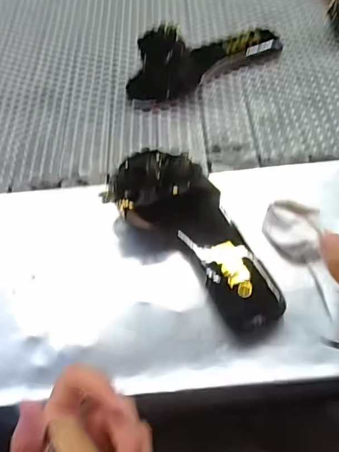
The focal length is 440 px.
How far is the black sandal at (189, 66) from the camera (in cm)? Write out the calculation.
Endpoints: (128, 100), (274, 32)
Real span ≈ 24.2 cm
Span in pixels = √((274 − 128)² + (100 − 32)²) = 161 px
Depth = focal length × real span ÷ span in pixels = 440 × 24.2 ÷ 161 = 66.1 cm
